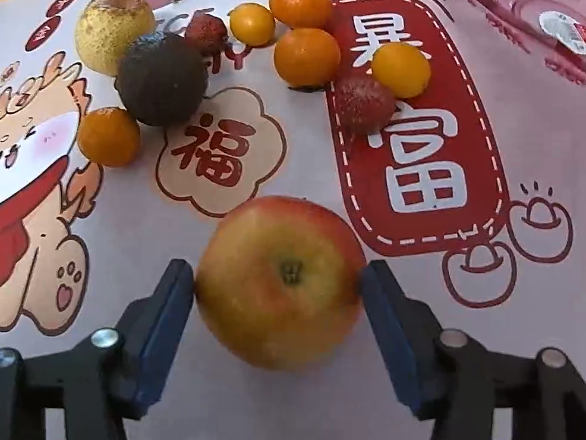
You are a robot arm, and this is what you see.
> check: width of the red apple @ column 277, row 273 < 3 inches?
Yes.
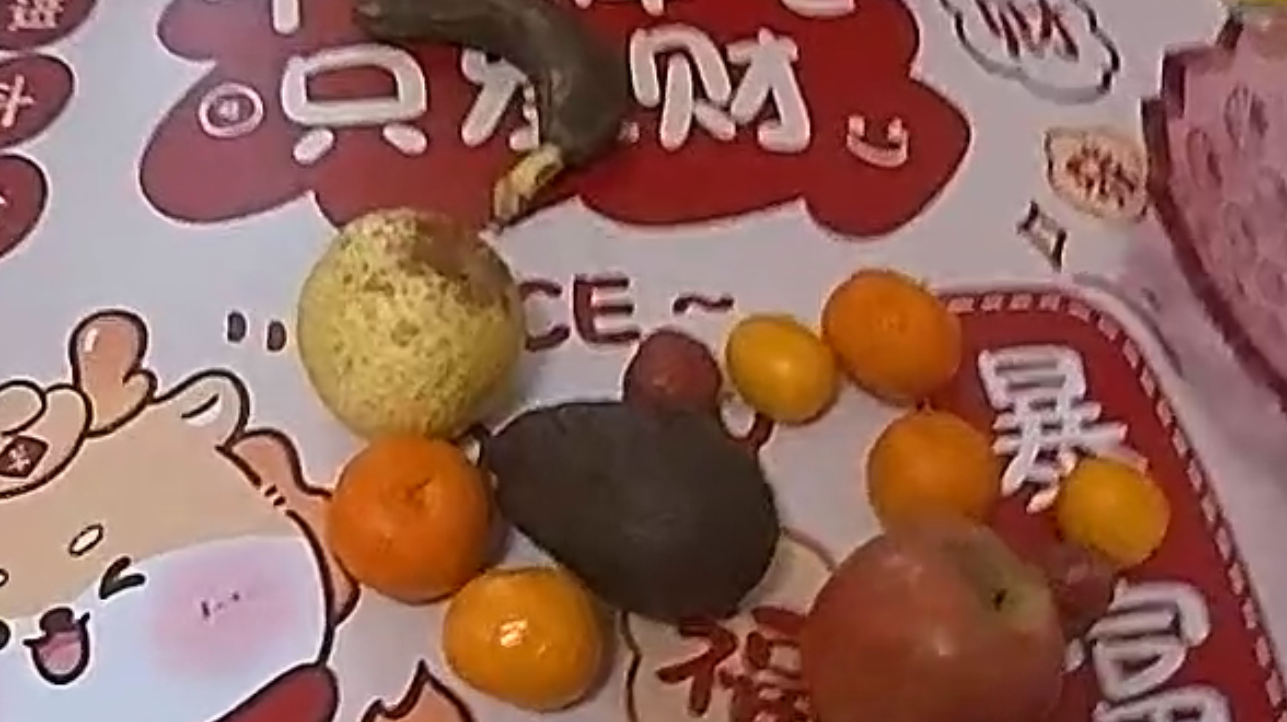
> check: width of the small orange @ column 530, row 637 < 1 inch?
No.
